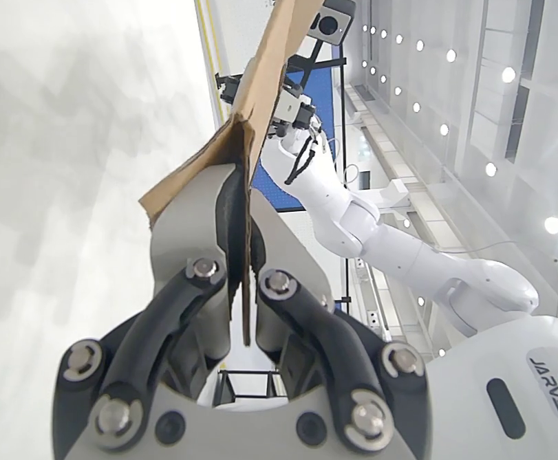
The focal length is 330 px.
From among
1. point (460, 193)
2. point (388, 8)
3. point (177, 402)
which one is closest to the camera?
point (177, 402)

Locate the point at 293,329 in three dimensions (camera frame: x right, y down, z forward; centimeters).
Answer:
(0.3, 2.4, 8.2)

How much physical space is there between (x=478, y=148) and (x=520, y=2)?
78.07 inches

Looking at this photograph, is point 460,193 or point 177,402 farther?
point 460,193

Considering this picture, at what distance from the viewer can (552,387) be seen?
381 millimetres

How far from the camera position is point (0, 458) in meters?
0.175

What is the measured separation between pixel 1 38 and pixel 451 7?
6434 mm

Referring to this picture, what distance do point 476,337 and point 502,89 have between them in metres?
5.165

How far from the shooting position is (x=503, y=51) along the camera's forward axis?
13.955 ft

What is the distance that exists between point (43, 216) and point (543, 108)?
5132 mm

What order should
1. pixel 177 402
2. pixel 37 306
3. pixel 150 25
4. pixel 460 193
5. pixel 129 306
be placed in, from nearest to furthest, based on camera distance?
pixel 177 402
pixel 37 306
pixel 129 306
pixel 150 25
pixel 460 193

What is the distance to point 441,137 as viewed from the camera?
229.15 inches

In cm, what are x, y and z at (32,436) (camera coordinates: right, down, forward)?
(-15.8, 13.5, 20.1)

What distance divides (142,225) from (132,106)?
0.442 feet

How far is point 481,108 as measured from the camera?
4821mm

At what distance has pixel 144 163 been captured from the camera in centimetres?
37.0

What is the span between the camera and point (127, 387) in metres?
0.063

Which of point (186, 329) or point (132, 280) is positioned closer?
point (186, 329)

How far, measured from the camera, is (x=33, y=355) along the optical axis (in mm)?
205

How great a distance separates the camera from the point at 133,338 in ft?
0.235

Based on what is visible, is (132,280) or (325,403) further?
(132,280)

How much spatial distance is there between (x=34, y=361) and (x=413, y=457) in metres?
0.239

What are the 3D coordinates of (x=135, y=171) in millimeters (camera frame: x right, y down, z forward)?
(-160, -65, 350)
